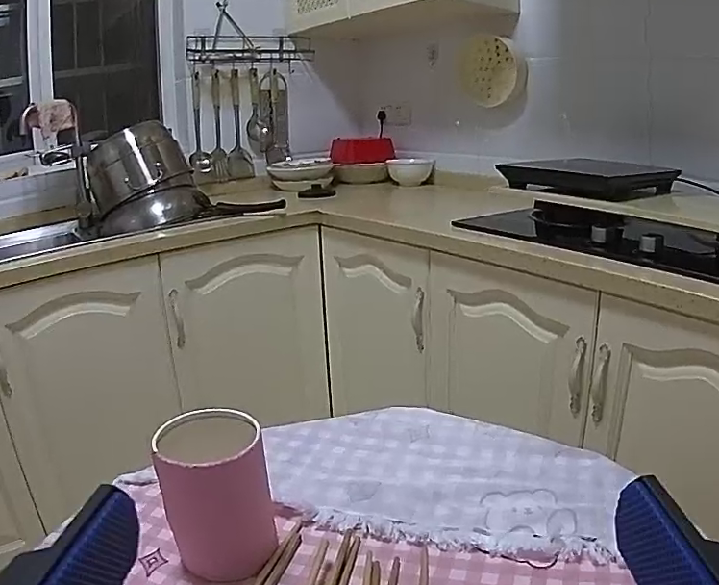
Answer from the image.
whats closer to the camera point <177, 382> or point <183, 100> -> point <177, 382>
Find which of point <308, 201> and point <403, 51> lies farther from the camera. -> point <403, 51>
point <487, 515> further from lens than point <365, 117>
Return a boolean. -> false
How far is point <210, 259> from me, looking through this camera (feet)? Digits only. -> 4.5
